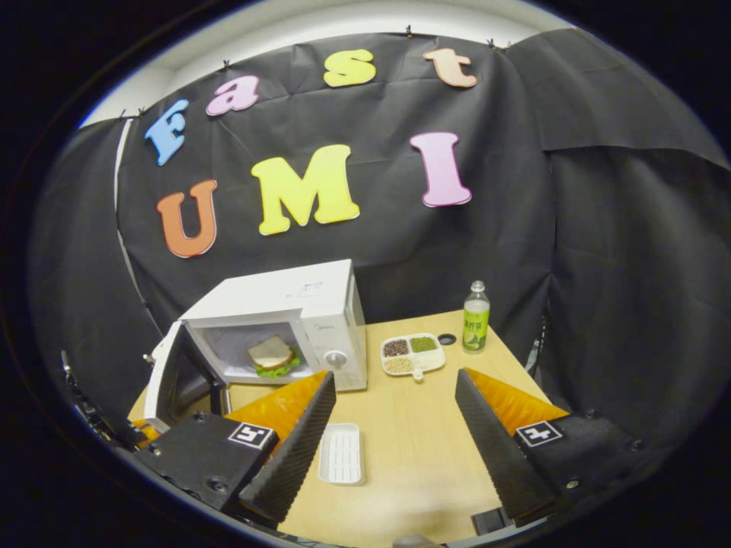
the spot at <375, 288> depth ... 851 mm
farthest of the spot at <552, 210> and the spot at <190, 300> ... The spot at <190, 300>
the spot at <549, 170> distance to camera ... 625 mm
